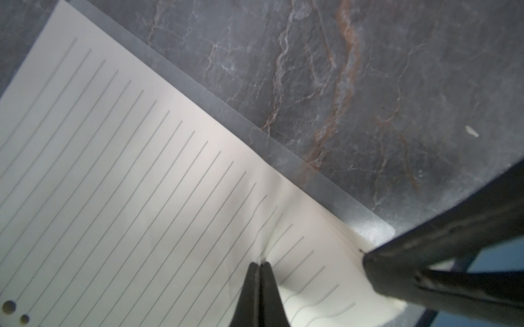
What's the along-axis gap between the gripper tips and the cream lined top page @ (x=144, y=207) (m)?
~0.016 m
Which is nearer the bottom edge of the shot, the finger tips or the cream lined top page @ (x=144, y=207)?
The finger tips
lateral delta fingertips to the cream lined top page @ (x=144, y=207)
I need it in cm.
Left: 6.2 cm
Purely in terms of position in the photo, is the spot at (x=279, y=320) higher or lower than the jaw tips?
Lower
